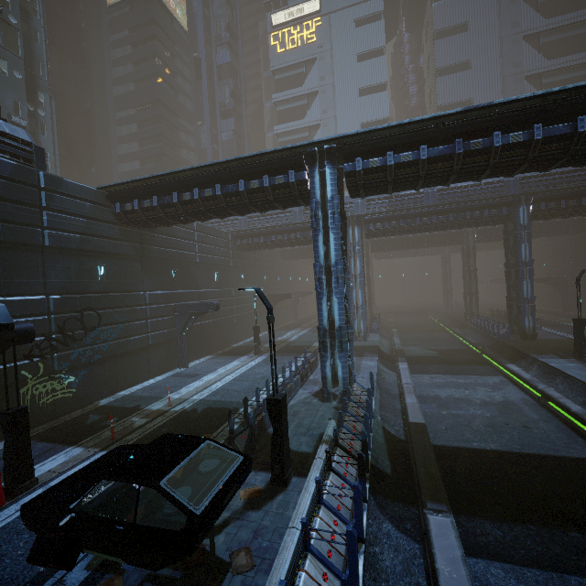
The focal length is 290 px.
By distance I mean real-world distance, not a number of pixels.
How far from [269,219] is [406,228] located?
1330cm

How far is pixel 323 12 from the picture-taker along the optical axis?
52906 mm

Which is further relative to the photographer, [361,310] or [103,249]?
[361,310]

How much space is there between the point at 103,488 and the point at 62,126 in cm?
5336

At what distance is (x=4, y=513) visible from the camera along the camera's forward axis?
792 centimetres

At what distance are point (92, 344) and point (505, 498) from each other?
19218 millimetres

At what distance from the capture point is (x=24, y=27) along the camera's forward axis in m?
27.7

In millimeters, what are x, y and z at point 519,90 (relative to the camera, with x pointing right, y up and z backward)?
(34490, 30867, -44594)

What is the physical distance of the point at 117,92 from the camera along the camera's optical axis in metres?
46.2

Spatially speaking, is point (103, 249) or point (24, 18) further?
point (24, 18)

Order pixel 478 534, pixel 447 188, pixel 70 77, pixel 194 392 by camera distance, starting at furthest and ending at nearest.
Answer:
pixel 70 77, pixel 447 188, pixel 194 392, pixel 478 534

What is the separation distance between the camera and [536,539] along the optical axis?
24.1 feet

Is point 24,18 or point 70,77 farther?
point 70,77

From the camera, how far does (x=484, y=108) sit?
11.4 meters

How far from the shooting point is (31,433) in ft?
41.6

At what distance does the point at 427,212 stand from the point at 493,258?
170ft

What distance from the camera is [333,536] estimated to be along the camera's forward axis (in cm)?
593

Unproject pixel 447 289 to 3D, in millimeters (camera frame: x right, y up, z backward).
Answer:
(27793, 577, -52781)

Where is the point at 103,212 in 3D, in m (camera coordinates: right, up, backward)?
(-11.01, 4.64, -16.98)

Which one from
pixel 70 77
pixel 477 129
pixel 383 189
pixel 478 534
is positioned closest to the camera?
pixel 478 534

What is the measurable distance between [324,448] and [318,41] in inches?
2655

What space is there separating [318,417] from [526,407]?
1073 centimetres

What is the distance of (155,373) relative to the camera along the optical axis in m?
20.4
